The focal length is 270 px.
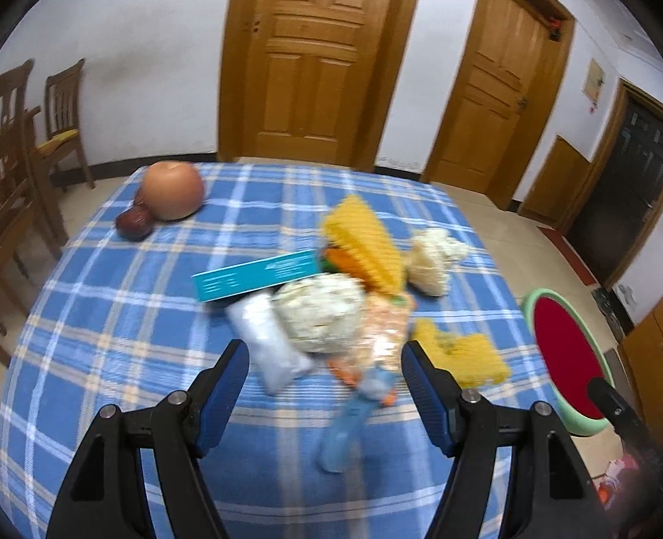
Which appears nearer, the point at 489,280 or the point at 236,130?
the point at 489,280

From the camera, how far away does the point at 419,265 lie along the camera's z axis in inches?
8.89

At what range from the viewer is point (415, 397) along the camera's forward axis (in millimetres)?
92

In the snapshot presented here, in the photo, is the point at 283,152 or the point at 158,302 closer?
the point at 158,302

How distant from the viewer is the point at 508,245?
60.00 inches

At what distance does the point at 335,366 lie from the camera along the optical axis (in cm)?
17.4

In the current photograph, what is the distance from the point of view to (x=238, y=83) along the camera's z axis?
123.1cm

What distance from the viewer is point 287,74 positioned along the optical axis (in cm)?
128.8

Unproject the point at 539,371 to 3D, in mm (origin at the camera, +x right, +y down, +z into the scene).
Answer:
(218, 105, 199)

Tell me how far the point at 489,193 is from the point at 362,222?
2.389m

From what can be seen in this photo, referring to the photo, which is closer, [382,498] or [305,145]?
[382,498]

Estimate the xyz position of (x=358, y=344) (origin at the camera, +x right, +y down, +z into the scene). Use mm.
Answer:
(19, 51, 178)

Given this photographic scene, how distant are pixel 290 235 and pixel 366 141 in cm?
146.6

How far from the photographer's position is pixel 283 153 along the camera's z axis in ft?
5.490

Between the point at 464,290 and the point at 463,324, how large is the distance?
0.048 m

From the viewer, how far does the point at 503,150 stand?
1.760m

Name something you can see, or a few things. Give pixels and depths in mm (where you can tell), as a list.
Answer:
- red basin (566, 356)
- white foam net (320, 314)
- apple (171, 196): 232 mm
- clear plastic wrapper (267, 339)

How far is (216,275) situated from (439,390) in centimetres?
14.7
